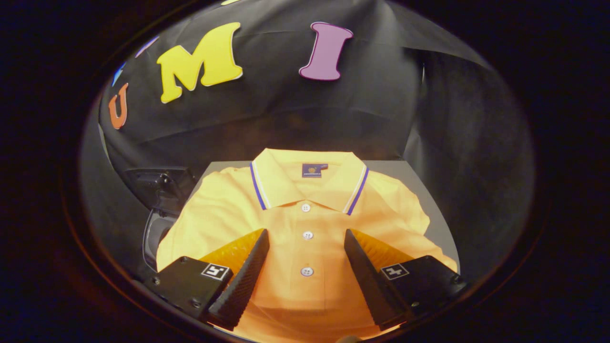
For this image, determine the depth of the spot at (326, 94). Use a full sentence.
The camera depth at the spot at (326, 94) is 0.477 m.
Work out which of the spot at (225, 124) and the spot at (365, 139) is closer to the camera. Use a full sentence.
Of the spot at (225, 124) and the spot at (365, 139), the one in front from the camera's view is the spot at (225, 124).
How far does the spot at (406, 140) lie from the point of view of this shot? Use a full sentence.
From the viewpoint of this photo, the spot at (406, 140) is 0.550 m away.
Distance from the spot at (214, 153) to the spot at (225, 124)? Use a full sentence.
In the real scene, the spot at (225, 124) and the spot at (214, 153) are separated by 0.174 m, point to point.
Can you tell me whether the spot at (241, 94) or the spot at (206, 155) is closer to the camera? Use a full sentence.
In the comparison between the spot at (241, 94) and the spot at (206, 155), the closer to the camera is the spot at (241, 94).
